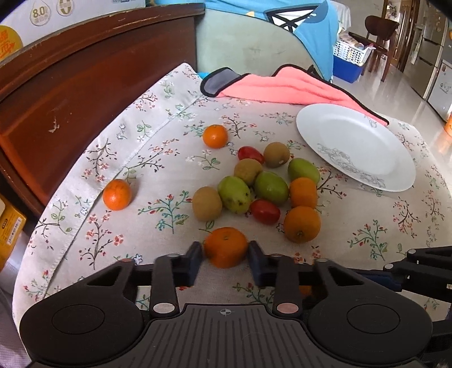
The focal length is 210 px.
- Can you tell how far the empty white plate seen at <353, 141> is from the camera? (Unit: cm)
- around 26.5 cm
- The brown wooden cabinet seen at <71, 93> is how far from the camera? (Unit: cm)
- around 16.8 cm
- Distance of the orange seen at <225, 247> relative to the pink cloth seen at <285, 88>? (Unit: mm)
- around 310 mm
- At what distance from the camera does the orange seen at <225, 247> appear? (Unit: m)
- around 0.141 m
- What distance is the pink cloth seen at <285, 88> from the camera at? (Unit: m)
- around 0.327 m
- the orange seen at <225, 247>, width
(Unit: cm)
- around 3.2 cm
